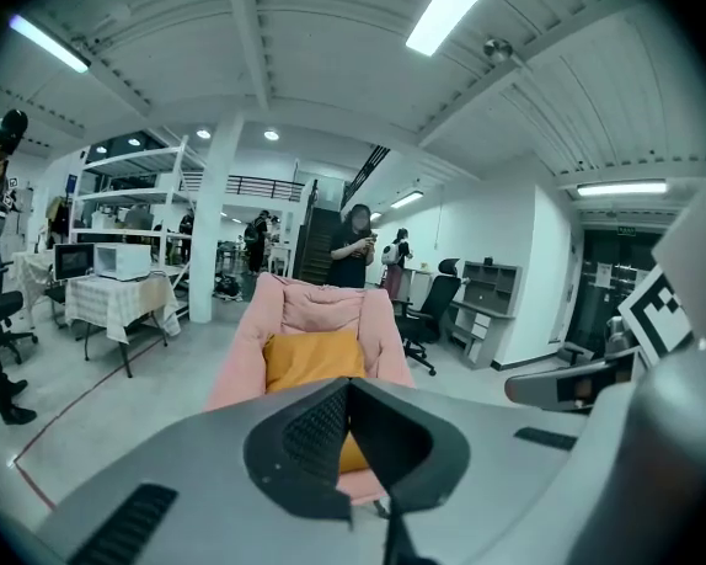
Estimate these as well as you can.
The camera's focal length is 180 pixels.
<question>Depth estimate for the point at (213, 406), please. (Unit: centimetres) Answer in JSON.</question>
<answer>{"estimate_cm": 33.0}</answer>
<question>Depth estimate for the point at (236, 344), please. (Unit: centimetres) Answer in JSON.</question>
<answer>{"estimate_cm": 53.4}</answer>
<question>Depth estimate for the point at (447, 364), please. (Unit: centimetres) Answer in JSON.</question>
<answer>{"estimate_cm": 199.0}</answer>
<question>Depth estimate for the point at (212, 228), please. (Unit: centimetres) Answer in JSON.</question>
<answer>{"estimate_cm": 180.6}</answer>
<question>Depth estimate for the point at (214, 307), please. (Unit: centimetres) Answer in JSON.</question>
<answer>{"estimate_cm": 200.4}</answer>
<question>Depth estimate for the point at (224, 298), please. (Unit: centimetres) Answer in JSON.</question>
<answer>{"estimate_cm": 200.5}</answer>
